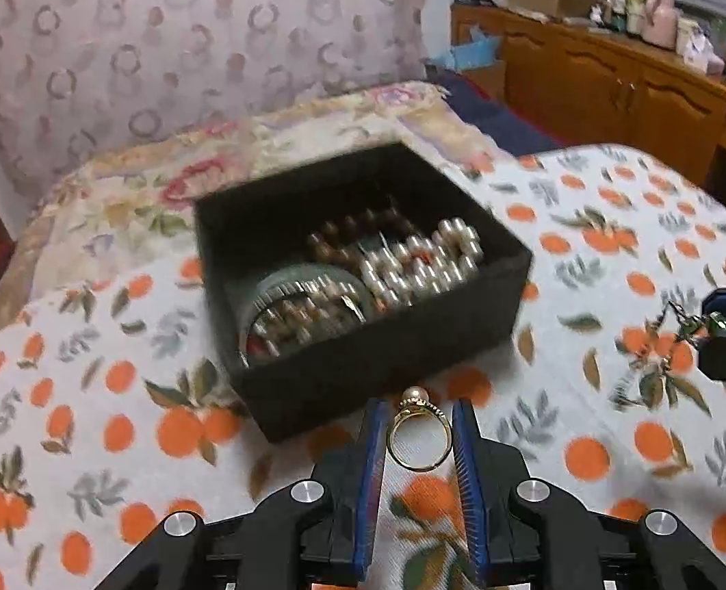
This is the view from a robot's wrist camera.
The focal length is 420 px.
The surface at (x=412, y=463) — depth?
roughly 16.2 cm
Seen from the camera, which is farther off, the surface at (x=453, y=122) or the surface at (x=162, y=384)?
the surface at (x=453, y=122)
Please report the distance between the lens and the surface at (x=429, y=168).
roughly 22.1 cm
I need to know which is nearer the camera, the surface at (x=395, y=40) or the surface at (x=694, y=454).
the surface at (x=694, y=454)
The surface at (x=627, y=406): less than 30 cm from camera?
yes
